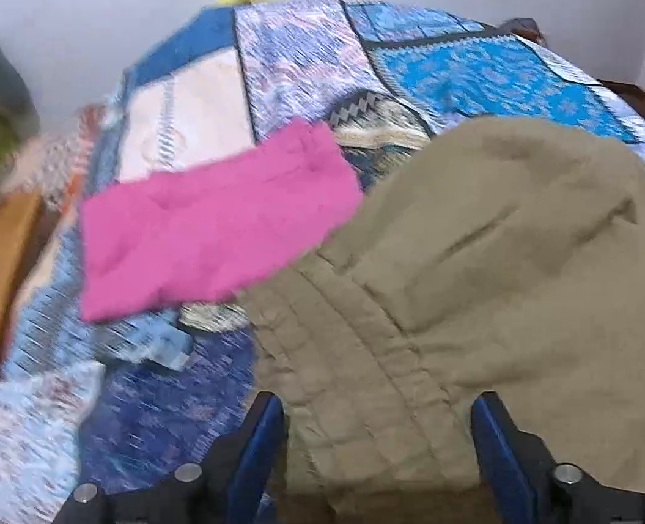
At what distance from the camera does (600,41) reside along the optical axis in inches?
50.58

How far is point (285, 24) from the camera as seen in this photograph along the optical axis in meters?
0.469

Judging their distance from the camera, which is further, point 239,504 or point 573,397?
point 573,397

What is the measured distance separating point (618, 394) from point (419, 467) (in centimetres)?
7.6

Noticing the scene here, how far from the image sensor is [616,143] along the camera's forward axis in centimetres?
16.7

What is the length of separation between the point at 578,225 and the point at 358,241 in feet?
0.352

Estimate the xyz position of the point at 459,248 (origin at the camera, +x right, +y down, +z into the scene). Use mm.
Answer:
(55, -6, 146)

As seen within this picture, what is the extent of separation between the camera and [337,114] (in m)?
0.356

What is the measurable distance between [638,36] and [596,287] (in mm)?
2338

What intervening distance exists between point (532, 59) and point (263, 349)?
1.623 feet

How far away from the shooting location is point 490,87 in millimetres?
350

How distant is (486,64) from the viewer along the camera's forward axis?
39.3 centimetres

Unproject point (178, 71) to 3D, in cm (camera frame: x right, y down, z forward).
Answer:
(-20.8, -26.9, 45.1)

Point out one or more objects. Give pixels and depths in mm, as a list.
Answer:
- folded pink garment (210, 228): 310 mm
- patchwork bedspread (436, 70): 404 mm
- stitched elastic waistband (369, 375): 123 mm

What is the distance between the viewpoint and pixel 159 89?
0.445 meters

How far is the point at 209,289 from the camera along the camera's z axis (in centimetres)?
27.9

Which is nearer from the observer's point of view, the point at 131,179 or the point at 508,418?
the point at 508,418

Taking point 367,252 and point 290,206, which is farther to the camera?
point 290,206
